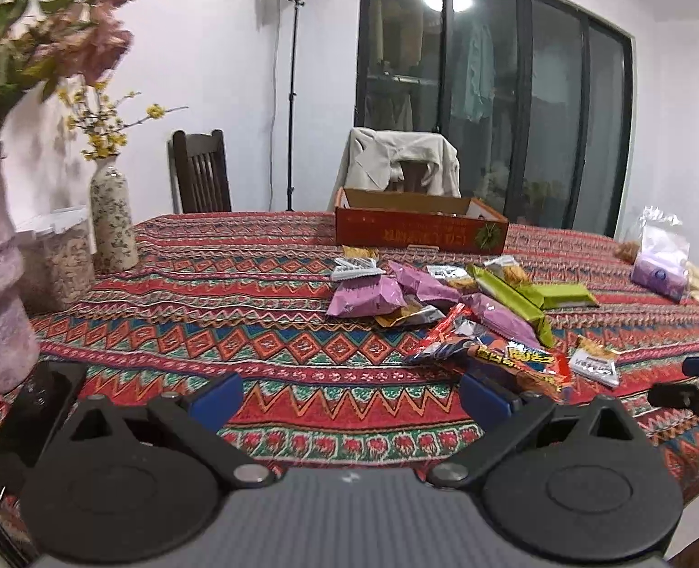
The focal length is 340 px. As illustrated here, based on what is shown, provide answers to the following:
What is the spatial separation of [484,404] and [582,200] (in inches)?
114.98

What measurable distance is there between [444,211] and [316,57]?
150.3cm

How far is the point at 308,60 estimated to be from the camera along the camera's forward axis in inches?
65.45

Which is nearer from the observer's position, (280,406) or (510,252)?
(280,406)

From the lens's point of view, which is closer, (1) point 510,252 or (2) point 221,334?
(2) point 221,334

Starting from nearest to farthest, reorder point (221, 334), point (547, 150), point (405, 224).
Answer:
point (221, 334), point (405, 224), point (547, 150)

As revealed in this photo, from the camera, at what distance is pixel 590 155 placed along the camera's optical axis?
82.04 inches

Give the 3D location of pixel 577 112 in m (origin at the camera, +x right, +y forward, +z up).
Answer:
(1.738, 1.925, 1.324)

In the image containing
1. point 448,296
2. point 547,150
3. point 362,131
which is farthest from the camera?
point 547,150

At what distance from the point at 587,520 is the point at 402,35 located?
243.5cm

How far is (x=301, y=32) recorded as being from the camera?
1.573 m

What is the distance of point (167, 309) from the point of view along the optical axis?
37.0 cm

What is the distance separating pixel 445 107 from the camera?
6.423ft

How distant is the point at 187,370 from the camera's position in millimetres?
279

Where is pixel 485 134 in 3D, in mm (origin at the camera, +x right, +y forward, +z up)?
(938, 2061, 1035)

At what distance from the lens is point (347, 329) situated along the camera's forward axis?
362 mm

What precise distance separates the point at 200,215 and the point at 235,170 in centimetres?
71.9

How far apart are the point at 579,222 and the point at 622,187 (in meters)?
0.573

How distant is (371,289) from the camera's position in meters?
0.380

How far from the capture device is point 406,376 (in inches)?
11.60

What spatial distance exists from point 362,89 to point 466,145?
2.623 feet

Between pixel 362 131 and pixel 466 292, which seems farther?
pixel 362 131

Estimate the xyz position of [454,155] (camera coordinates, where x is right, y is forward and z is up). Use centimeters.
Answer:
(45.9, 137.3, 56.7)
